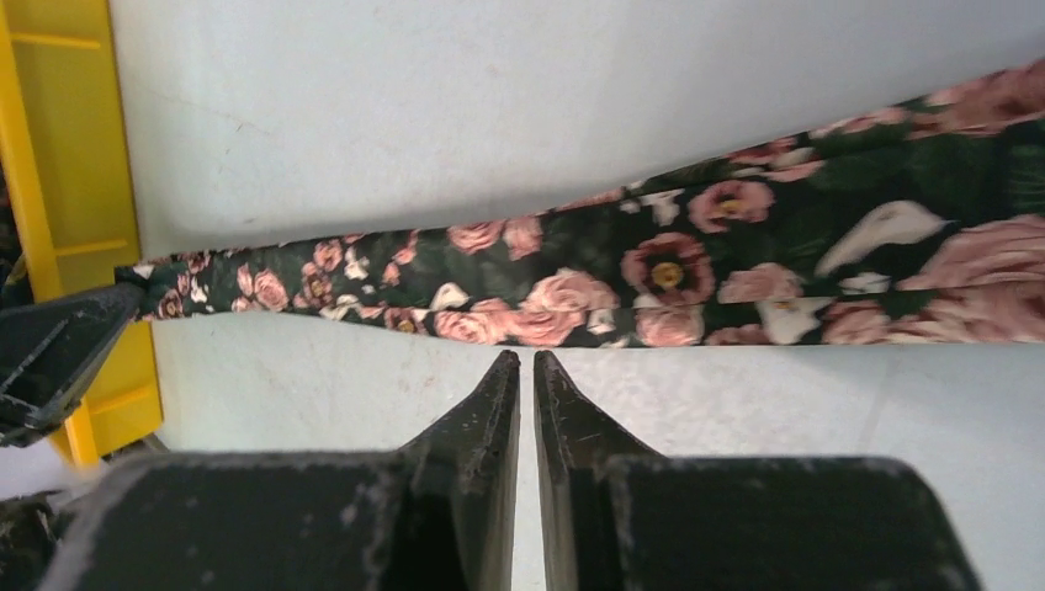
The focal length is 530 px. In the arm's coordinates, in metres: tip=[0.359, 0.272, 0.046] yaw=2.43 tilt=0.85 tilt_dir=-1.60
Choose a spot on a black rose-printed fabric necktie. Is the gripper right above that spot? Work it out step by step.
Black rose-printed fabric necktie: pixel (850, 234)
Spot straight below the gripper: (573, 334)
Offset right in the image ≈ 0.072 m
Offset up in the image ≈ 0.039 m
Image right, in the arm's axes = (cos(yaw), sin(yaw)) = (cos(2.43), sin(2.43)) = (-0.757, 0.653)
Image up, in the arm's axes = (-sin(yaw), cos(yaw)) = (-0.653, -0.757)
Move = offset right * image right + offset up * image up = 0.072 * (-0.757, 0.653) + 0.039 * (-0.653, -0.757) = (-0.080, 0.017) m
Goal = tip + move = (0.359, 0.272) + (-0.080, 0.017) = (0.279, 0.289) m
Length of the move = sqrt((-0.080)^2 + 0.017^2) = 0.082 m
Lined up (within 0.02 m)? 0.082 >= 0.02, so no
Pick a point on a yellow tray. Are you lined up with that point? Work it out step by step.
Yellow tray: pixel (63, 147)
Spot straight below the gripper: (573, 334)
Offset right in the image ≈ -0.329 m
Offset up in the image ≈ 0.063 m
Image right, in the arm's axes = (cos(yaw), sin(yaw)) = (cos(2.43), sin(2.43)) = (-0.757, 0.653)
Image up, in the arm's axes = (-sin(yaw), cos(yaw)) = (-0.653, -0.757)
Move = offset right * image right + offset up * image up = -0.329 * (-0.757, 0.653) + 0.063 * (-0.653, -0.757) = (0.208, -0.263) m
Goal = tip + move = (0.359, 0.272) + (0.208, -0.263) = (0.567, 0.009) m
Length of the move = sqrt(0.208^2 + (-0.263)^2) = 0.335 m
Lined up (within 0.02 m)? 0.335 >= 0.02, so no
